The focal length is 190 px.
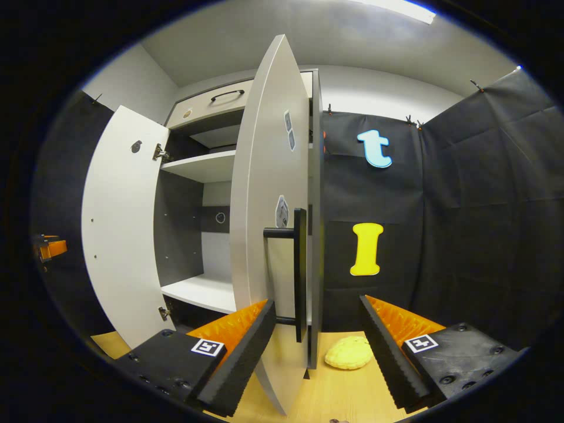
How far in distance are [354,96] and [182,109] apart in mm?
1216

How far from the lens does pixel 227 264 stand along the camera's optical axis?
69.0 centimetres

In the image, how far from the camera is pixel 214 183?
0.739 m

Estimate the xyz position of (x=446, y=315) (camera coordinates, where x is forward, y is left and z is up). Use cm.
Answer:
(53.3, -80.3, -60.7)

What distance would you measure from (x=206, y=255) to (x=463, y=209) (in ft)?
3.858

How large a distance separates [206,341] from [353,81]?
1.785 meters

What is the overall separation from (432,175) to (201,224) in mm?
1188

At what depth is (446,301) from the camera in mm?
566

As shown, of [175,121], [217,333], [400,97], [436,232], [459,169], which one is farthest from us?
[400,97]

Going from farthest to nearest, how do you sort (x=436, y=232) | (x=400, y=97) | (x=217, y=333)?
1. (x=400, y=97)
2. (x=436, y=232)
3. (x=217, y=333)

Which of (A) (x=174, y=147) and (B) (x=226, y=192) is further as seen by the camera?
(B) (x=226, y=192)

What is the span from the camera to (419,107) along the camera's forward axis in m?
0.969

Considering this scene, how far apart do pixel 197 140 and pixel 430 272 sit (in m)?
1.306

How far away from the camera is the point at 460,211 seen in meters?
0.585

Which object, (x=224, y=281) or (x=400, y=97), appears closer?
(x=224, y=281)

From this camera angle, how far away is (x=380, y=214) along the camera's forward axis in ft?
2.935

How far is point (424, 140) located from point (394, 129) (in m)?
0.212

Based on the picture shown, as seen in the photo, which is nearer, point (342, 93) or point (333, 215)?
point (333, 215)

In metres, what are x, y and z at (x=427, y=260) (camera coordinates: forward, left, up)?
(0.746, -0.756, -0.296)

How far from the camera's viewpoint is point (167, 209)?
56.4 cm

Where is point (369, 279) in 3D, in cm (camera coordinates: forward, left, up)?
(86.8, -45.5, -41.8)

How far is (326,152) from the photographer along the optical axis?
101.8cm

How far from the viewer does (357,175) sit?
0.955 m
